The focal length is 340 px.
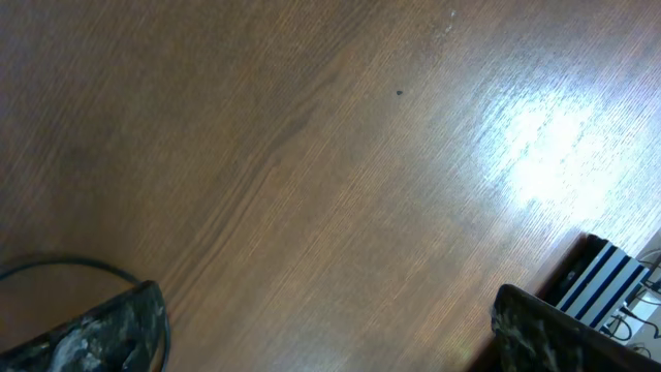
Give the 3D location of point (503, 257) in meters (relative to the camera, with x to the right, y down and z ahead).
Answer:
(0.188, 0.078, 0.357)

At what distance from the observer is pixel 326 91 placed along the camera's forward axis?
1.035 feet

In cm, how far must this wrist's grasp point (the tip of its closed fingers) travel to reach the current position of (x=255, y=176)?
24.5

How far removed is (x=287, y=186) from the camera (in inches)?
12.95

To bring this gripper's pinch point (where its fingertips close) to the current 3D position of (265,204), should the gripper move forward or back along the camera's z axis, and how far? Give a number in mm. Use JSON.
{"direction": "forward", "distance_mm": 236}

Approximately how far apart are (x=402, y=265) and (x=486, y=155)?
0.141 metres

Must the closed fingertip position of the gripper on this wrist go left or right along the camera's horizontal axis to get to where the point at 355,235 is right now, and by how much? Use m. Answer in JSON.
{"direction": "right", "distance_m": 0.029}

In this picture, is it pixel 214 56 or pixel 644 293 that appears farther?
pixel 644 293

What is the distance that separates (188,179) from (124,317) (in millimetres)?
263

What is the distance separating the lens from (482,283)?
14.21 inches

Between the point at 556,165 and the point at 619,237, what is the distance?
0.377 feet

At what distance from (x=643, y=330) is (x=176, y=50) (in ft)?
1.817

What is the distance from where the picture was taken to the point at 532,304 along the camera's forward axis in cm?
7.8

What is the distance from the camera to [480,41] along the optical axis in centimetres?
31.6

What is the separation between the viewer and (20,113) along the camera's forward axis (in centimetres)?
30.3

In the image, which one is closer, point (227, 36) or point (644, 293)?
point (227, 36)

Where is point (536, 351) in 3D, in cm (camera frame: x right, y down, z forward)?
(4.9, 3.9, 7.8)

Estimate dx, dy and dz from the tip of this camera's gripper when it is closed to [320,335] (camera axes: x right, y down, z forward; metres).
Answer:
(-0.007, 0.127, 0.264)

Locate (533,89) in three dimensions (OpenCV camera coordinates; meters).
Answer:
(0.202, -0.094, 0.327)

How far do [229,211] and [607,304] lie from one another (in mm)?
405

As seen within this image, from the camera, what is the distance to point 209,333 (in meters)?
0.351

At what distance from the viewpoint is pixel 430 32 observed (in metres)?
0.312

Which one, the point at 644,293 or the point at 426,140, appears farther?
the point at 644,293

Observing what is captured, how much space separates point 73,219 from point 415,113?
347mm

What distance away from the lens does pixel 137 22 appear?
0.296m
